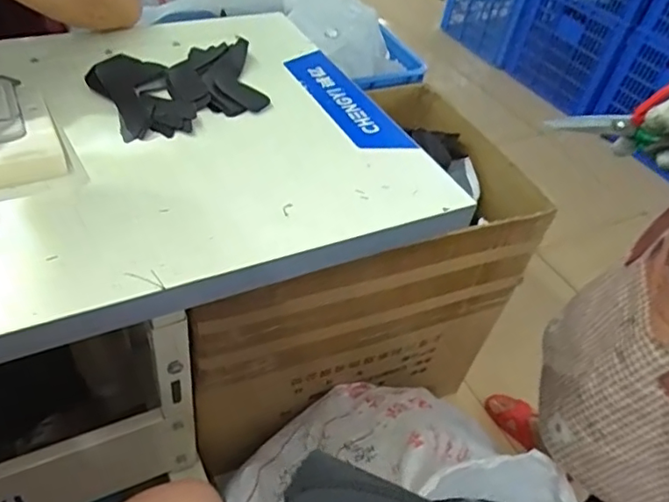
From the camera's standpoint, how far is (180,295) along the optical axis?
522mm

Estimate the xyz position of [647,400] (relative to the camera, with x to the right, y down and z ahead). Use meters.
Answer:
(0.356, 0.171, 0.678)

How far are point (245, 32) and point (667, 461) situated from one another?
0.78m

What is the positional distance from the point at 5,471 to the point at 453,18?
2.35 meters

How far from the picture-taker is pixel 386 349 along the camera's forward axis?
3.531ft

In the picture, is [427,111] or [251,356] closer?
[251,356]

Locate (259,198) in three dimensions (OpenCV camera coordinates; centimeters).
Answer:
(-7.9, -5.5, 60.1)

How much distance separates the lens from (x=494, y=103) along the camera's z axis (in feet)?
7.02

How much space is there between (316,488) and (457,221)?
441 mm

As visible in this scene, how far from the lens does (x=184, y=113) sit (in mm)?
673

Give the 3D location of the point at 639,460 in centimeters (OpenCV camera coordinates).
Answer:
(36.6, 25.2, 71.4)

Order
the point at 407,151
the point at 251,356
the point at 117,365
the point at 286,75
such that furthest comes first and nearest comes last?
the point at 117,365
the point at 251,356
the point at 286,75
the point at 407,151

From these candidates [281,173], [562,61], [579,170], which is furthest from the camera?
[562,61]

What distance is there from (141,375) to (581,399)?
0.86 m

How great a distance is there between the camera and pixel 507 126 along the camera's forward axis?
2130 mm

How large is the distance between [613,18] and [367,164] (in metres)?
1.80

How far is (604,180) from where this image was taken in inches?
72.45

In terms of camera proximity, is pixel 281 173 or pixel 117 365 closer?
pixel 281 173

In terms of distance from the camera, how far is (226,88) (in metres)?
0.73

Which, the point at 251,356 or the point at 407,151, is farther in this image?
the point at 251,356

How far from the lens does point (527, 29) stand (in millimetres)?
2263

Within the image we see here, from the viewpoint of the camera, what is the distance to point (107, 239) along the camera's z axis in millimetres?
540

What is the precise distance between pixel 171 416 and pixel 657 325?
67.1 cm
